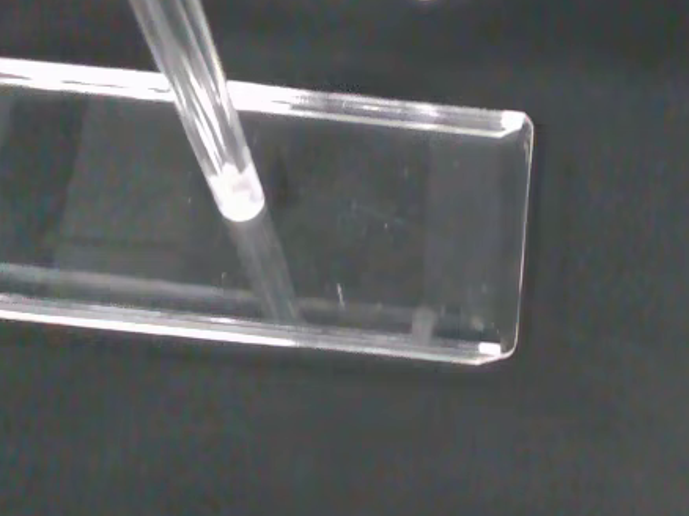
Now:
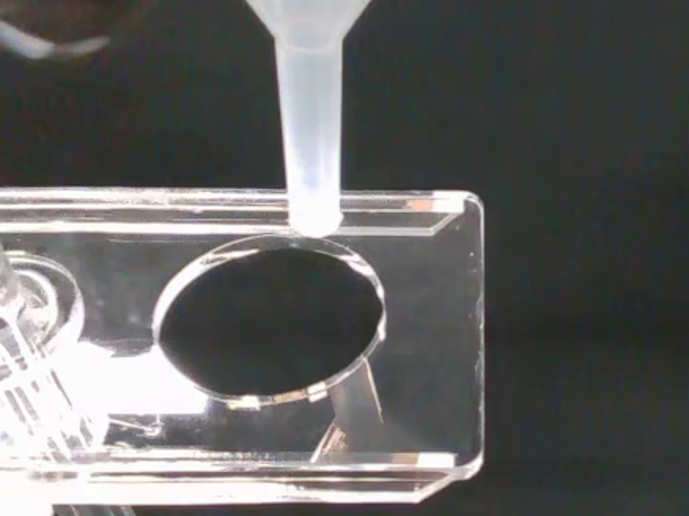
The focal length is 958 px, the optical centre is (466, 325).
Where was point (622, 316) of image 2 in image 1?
out of view
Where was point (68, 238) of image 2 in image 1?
out of view
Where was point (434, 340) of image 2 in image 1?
out of view
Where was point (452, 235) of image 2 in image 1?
out of view
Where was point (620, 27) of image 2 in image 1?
out of view
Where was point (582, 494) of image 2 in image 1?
[649, 85]
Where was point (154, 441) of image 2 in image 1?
out of view
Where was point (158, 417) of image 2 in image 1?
out of view
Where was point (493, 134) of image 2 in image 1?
out of view
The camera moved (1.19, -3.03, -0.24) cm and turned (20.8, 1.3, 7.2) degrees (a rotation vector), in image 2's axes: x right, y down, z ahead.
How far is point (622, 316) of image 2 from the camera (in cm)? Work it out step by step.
Same point in image 1: out of view, so can't triangulate
Depth ≈ 44.9 cm
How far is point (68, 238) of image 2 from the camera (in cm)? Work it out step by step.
Same point in image 1: out of view, so can't triangulate
Depth ≈ 20.6 cm
